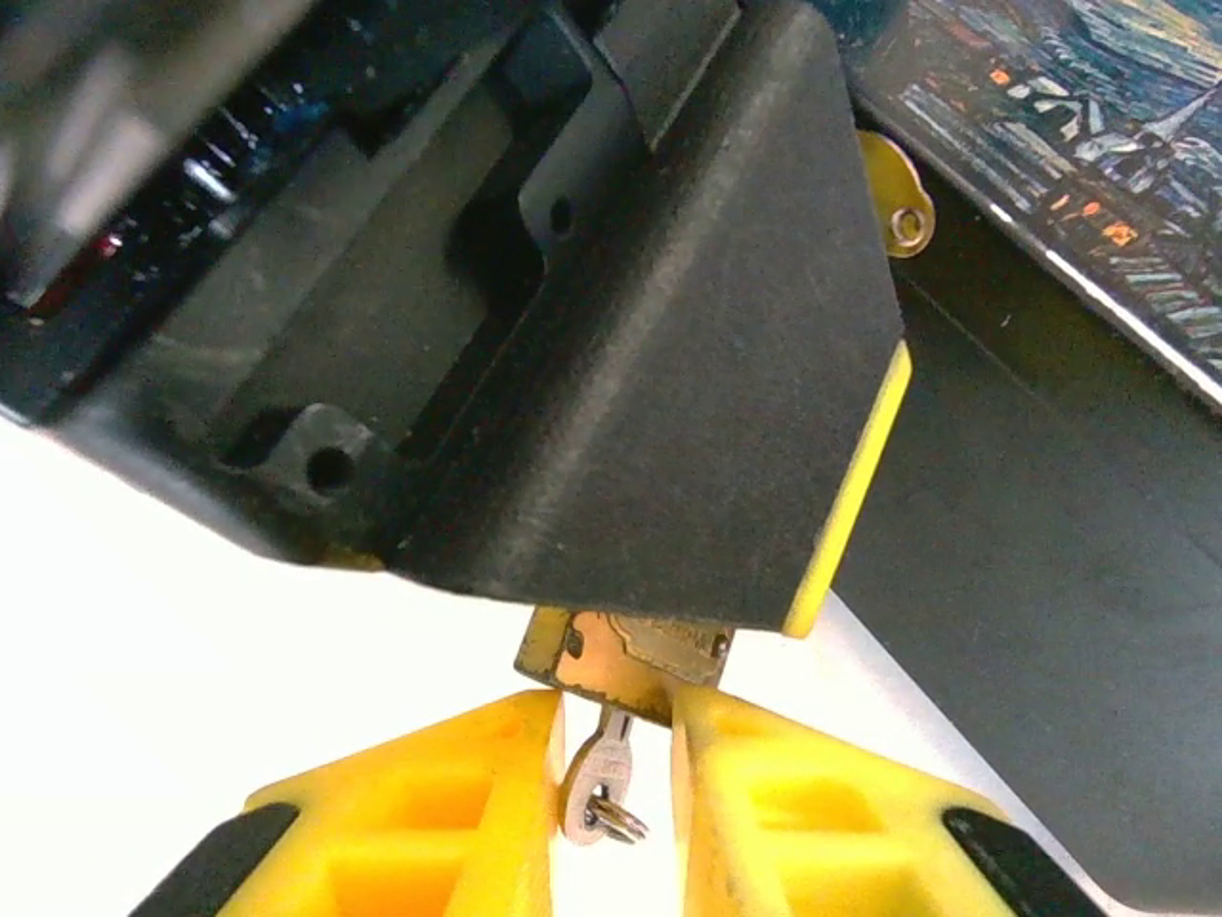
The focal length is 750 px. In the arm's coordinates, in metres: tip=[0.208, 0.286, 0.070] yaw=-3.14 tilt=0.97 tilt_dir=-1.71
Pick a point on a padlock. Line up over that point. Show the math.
Padlock: pixel (619, 660)
Spot straight below the gripper: (617, 727)
Gap right in the picture ≈ -0.002 m
Gap up in the picture ≈ 0.007 m
Picture right, in the arm's axes = (cos(yaw), sin(yaw)) = (cos(-3.14), sin(-3.14)) = (-1.000, -0.002)
Picture up, in the arm's axes = (-sin(yaw), cos(yaw)) = (0.002, -1.000)
Move = gap right × picture right + gap up × picture up = -0.002 × (-1.000, -0.002) + 0.007 × (0.002, -1.000) = (0.002, -0.007) m
New position = tip + move = (0.208, 0.286) + (0.002, -0.007) = (0.210, 0.279) m
Length of the move = √(0.002² + (-0.007)²) = 0.007 m
Lined up already (within 0.02 m)? 0.007 < 0.02, so yes
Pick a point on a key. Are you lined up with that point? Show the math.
Key: pixel (602, 784)
Spot straight below the gripper: (617, 727)
Gap right in the picture ≈ -0.001 m
Gap up in the picture ≈ -0.006 m
Picture right, in the arm's axes = (cos(yaw), sin(yaw)) = (cos(-3.14), sin(-3.14)) = (-1.000, -0.002)
Picture up, in the arm's axes = (-sin(yaw), cos(yaw)) = (0.002, -1.000)
Move = gap right × picture right + gap up × picture up = -0.001 × (-1.000, -0.002) + (-0.006) × (0.002, -1.000) = (0.001, 0.006) m
New position = tip + move = (0.208, 0.286) + (0.001, 0.006) = (0.209, 0.292) m
Length of the move = √(0.001² + 0.006²) = 0.006 m
Lined up (within 0.02 m)? 0.006 < 0.02, so yes
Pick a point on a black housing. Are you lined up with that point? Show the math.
Black housing: pixel (632, 344)
Spot straight below the gripper: (617, 727)
Gap right in the picture ≈ -0.011 m
Gap up in the picture ≈ 0.018 m
Picture right, in the arm's axes = (cos(yaw), sin(yaw)) = (cos(-3.14), sin(-3.14)) = (-1.000, -0.002)
Picture up, in the arm's axes = (-sin(yaw), cos(yaw)) = (0.002, -1.000)
Move = gap right × picture right + gap up × picture up = -0.011 × (-1.000, -0.002) + 0.018 × (0.002, -1.000) = (0.011, -0.018) m
New position = tip + move = (0.208, 0.286) + (0.011, -0.018) = (0.219, 0.268) m
Length of the move = √(0.011² + (-0.018)²) = 0.021 m
Lined up (within 0.02 m)? 0.021 ≥ 0.02, so no
